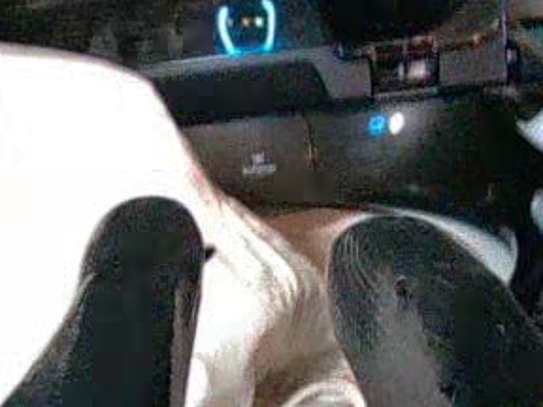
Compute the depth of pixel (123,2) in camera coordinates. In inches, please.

22.7 in

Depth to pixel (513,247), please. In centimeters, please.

48.1 cm

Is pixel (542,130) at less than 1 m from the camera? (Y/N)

Y

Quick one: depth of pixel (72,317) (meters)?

0.073 m

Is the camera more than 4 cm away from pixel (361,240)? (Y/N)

Y

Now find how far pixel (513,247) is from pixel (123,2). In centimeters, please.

33.1 cm

